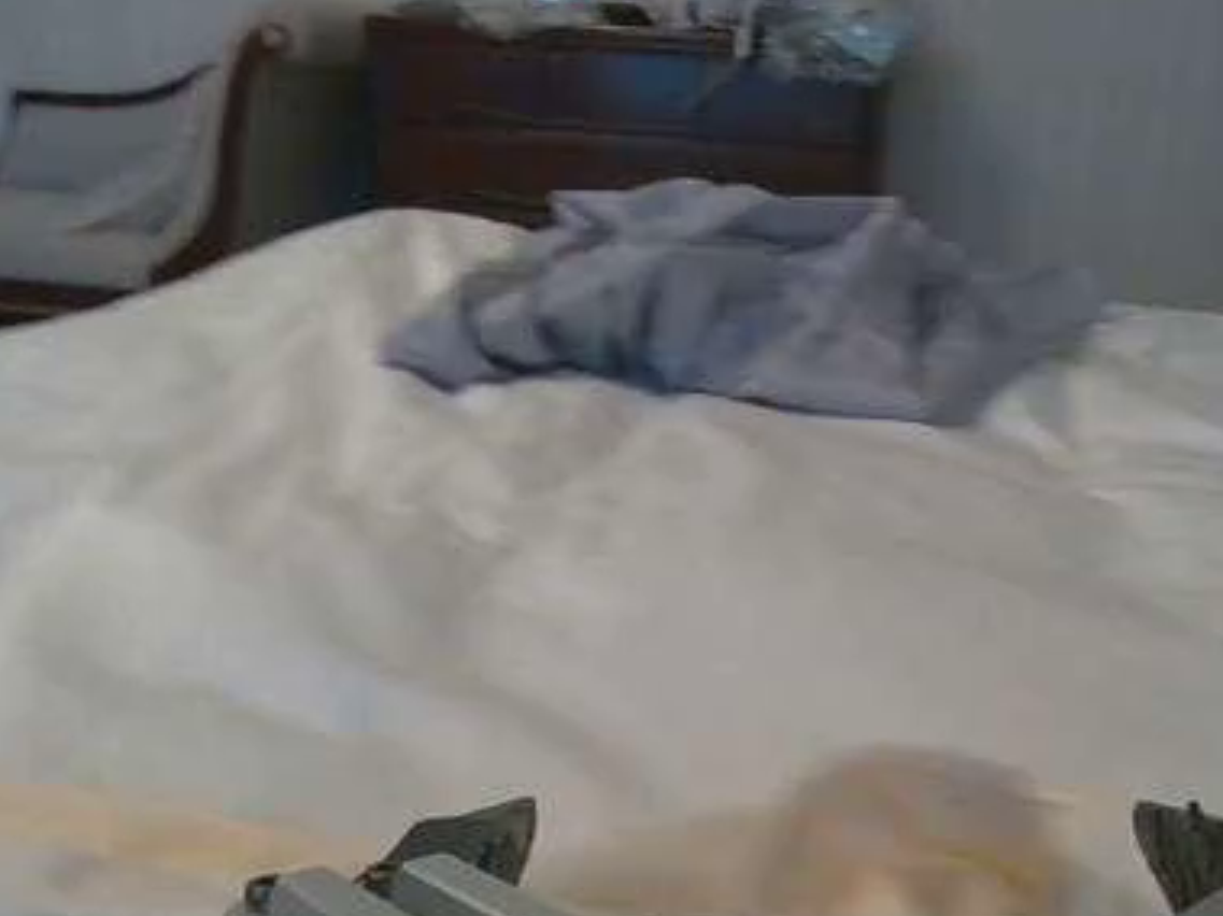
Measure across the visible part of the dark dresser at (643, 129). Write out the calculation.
Physical span: about 114.2 cm
Opposite edges: (377, 115), (880, 142)
Span in pixels = sqrt((880 - 377)^2 + (142 - 115)^2) = 504 px
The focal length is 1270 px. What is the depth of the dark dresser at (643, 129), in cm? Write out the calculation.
Distance from the camera = focal length * physical span / span in pixels = 1270 * 114.2 / 504 = 287.8 cm
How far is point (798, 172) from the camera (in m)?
2.788
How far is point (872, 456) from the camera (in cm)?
73.6
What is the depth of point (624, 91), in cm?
278.6
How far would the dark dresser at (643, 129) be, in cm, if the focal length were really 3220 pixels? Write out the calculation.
Distance from the camera = focal length * physical span / span in pixels = 3220 * 114.2 / 504 = 729.6 cm
